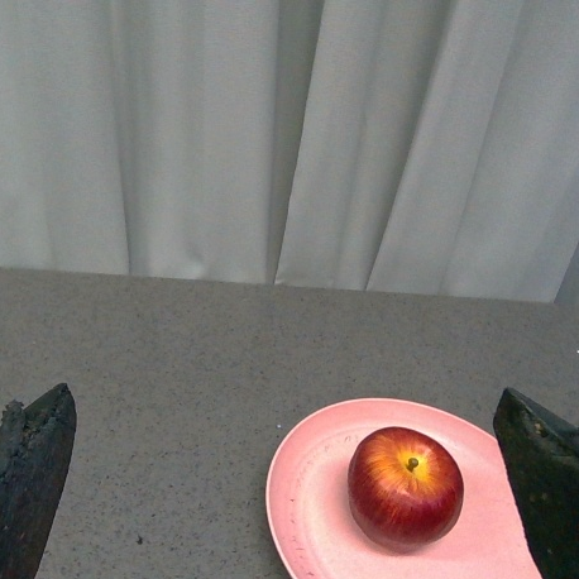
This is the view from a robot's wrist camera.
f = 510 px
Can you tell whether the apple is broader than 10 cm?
No
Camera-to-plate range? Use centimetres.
35.7 cm
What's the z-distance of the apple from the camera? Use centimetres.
34.0 cm
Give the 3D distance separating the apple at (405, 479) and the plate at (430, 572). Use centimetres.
7.8 cm
